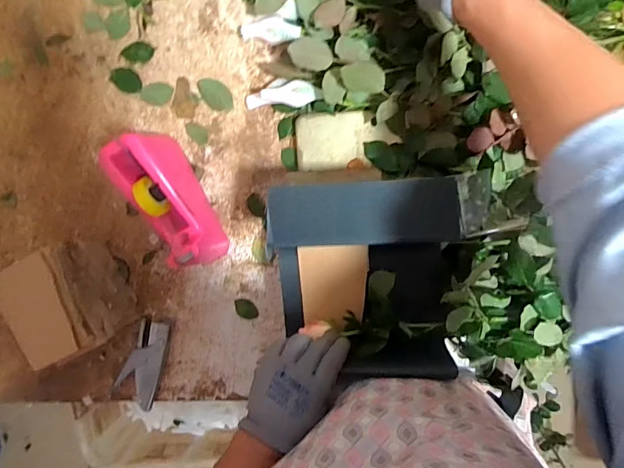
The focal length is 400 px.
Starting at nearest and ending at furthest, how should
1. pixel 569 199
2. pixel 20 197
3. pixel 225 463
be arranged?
pixel 569 199
pixel 225 463
pixel 20 197

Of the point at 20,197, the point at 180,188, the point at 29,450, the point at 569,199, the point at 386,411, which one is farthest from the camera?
the point at 29,450

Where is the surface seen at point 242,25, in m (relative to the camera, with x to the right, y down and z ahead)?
(-0.099, -0.297, 0.561)

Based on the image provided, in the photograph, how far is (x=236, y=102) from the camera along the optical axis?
588mm

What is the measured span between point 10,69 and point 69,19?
0.383ft

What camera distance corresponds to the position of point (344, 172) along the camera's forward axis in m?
0.567

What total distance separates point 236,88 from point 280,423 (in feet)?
1.489

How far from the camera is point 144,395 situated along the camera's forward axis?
633mm

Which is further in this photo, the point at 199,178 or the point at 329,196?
the point at 199,178

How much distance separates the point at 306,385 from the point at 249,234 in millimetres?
271

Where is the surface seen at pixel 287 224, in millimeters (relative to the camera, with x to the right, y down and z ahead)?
(-27, -11, 442)

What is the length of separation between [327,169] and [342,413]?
0.326 m

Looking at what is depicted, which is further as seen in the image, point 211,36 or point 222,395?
point 222,395

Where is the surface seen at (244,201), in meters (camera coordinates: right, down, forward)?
(-0.104, -0.050, 0.605)

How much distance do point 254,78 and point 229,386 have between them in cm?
48.2

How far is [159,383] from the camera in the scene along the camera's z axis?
634 millimetres

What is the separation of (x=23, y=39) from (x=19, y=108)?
99mm

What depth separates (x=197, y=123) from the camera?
1.930 feet

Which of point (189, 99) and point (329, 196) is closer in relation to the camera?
point (329, 196)

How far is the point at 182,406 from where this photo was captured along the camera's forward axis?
1305mm

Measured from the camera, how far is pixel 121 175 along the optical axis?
20.11 inches

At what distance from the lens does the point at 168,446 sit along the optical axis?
1.243 meters

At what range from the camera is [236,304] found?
62.3cm
